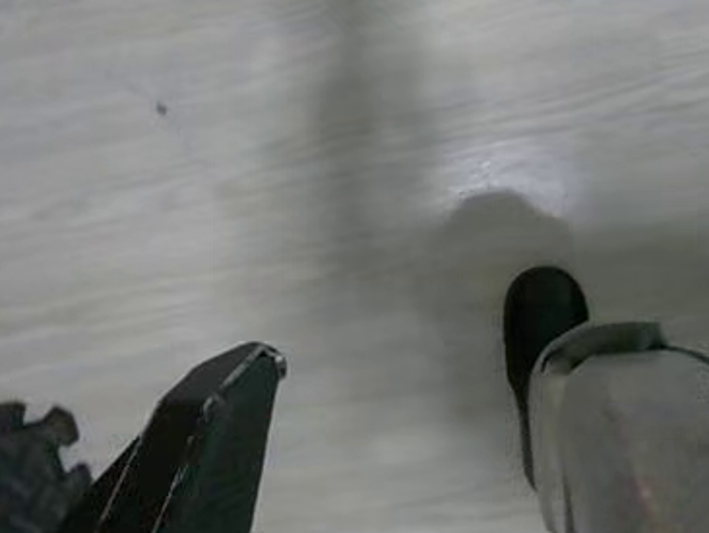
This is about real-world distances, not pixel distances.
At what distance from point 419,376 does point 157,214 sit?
261mm

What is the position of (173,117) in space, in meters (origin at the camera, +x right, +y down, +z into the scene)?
(-0.149, -0.125, 0.676)

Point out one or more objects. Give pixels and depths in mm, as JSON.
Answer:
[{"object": "pale floor", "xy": [409, 33], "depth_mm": 638}]

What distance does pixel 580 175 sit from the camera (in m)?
0.64

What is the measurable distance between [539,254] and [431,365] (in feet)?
0.44

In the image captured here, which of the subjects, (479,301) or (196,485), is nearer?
(196,485)

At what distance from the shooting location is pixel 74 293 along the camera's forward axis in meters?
0.71

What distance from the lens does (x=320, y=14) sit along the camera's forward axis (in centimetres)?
64.5

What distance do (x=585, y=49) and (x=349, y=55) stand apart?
0.634ft

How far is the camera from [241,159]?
26.53 inches

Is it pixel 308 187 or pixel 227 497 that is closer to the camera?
pixel 227 497

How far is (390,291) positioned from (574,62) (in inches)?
9.61

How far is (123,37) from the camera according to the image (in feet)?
2.20

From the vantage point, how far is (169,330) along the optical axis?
70.6cm

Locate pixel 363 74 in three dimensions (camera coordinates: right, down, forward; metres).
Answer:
(0.008, -0.158, 0.648)

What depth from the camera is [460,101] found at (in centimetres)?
64.1

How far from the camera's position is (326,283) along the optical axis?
680 millimetres
